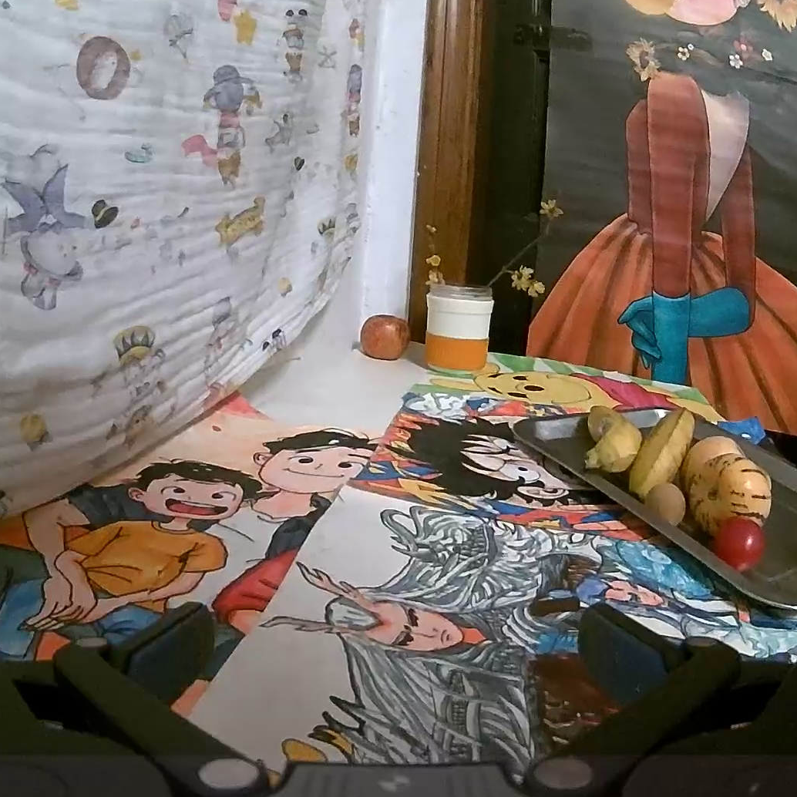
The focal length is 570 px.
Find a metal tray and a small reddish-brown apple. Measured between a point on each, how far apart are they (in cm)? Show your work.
Metal tray: at (786, 580), depth ≈ 26.5 cm
Small reddish-brown apple: at (384, 333), depth ≈ 72.3 cm
Difference across the image ≈ 33.6 cm
Depth difference = 72.3 - 26.5 = 45.8 cm
Distance = sqrt(difference across the image^2 + depth difference^2) = sqrt(33.6^2 + 45.8^2) = 56.8 cm
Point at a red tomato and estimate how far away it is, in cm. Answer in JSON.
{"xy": [739, 539], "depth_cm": 27.2}
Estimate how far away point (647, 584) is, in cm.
25.4
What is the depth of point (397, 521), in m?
0.301
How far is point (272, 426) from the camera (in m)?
0.450
